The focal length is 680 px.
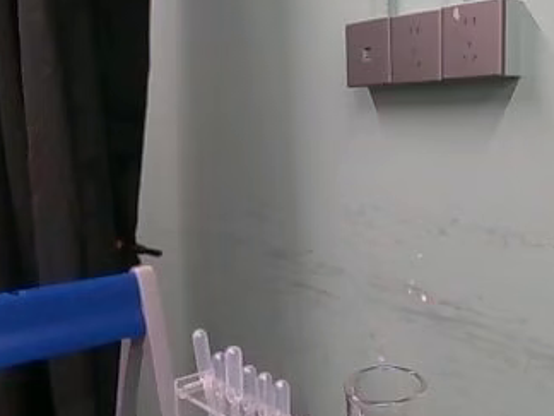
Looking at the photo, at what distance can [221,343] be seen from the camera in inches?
54.13

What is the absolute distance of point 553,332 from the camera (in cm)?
74.5

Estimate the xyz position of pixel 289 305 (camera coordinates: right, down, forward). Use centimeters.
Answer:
(2.4, 17.0, 116.8)

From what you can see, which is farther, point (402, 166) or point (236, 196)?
point (236, 196)

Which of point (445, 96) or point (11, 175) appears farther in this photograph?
point (11, 175)

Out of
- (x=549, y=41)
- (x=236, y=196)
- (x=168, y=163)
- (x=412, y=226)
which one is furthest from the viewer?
(x=168, y=163)

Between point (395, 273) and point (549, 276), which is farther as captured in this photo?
point (395, 273)

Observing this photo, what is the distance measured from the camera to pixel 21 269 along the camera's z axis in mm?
1137

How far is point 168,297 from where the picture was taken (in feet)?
5.071

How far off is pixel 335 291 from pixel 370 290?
81mm

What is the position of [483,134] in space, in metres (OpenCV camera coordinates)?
(0.252, -0.090, 0.806)

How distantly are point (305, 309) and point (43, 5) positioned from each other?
611 millimetres

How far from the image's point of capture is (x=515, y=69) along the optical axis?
75.3cm

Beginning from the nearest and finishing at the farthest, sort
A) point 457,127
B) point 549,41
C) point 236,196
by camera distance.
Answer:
1. point 549,41
2. point 457,127
3. point 236,196

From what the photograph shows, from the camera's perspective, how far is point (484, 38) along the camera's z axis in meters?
0.761

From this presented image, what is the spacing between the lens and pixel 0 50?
106.8 cm

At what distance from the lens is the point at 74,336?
0.707m

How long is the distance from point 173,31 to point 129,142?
0.278 meters

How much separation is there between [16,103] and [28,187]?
0.128 metres

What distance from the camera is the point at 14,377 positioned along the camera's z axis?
112.1cm

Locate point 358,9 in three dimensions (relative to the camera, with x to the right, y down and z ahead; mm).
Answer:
(118, -285, 972)

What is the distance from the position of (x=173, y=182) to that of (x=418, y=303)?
2.387 ft

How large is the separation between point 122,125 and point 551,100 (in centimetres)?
81.4
